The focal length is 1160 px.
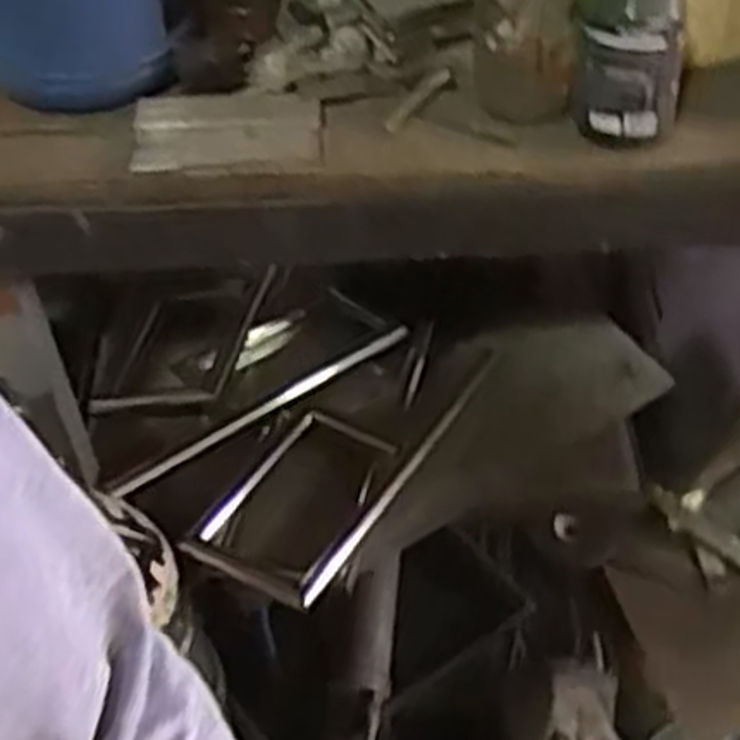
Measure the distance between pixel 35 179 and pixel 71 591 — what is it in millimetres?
382

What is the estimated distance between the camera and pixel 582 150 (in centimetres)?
73.4

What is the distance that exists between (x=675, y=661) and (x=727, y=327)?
0.436 metres

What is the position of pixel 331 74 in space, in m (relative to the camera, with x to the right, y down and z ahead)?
(-0.022, -0.188, 0.777)

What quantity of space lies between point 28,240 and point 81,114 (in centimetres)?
9.2

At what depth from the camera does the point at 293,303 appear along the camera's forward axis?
1.155m

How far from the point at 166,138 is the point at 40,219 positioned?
88mm

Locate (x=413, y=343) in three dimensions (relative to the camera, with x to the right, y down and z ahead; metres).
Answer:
(0.043, -0.023, 1.084)

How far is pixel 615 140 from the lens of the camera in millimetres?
726

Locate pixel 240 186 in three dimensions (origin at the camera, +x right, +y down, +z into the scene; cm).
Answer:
(-7.5, -10.8, 72.5)

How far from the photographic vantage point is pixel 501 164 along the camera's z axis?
732mm

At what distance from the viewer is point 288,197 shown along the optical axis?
2.382 feet

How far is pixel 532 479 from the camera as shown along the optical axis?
0.979m

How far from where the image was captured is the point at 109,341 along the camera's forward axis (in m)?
1.178

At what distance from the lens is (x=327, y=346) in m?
1.120

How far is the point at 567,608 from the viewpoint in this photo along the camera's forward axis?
1.205 m

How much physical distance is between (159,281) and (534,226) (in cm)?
50.4
